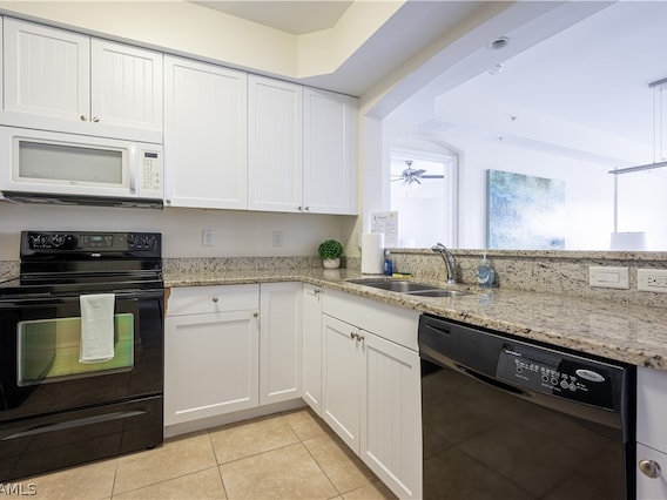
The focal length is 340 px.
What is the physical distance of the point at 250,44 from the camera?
88.4 inches

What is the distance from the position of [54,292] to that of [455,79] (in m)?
2.63

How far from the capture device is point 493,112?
3.69 metres

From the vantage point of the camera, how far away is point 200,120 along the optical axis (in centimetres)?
217

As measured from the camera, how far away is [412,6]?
1618 mm

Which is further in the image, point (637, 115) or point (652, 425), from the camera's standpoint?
point (637, 115)

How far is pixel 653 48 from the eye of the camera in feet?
8.52

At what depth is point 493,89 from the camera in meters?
3.35

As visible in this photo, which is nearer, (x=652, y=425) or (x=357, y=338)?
(x=652, y=425)

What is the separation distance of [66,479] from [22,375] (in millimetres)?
529

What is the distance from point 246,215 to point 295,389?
1.32 meters

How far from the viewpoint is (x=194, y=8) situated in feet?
6.82

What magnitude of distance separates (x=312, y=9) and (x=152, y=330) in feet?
6.98

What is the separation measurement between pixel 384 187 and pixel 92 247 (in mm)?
2127

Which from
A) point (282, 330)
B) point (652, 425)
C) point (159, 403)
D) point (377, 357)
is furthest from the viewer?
point (282, 330)

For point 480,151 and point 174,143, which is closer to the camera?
point 174,143

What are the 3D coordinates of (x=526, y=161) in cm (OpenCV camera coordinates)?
(261, -120, 463)

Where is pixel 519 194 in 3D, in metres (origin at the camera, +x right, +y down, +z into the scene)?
(2.42, -0.73, 4.46)

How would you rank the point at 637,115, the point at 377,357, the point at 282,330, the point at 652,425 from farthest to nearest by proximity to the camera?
the point at 637,115 > the point at 282,330 > the point at 377,357 > the point at 652,425

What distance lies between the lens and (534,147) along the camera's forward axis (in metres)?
4.33

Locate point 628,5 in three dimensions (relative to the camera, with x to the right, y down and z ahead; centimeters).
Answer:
(179, -148, 208)

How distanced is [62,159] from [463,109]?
3362mm

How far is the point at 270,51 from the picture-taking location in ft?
7.58
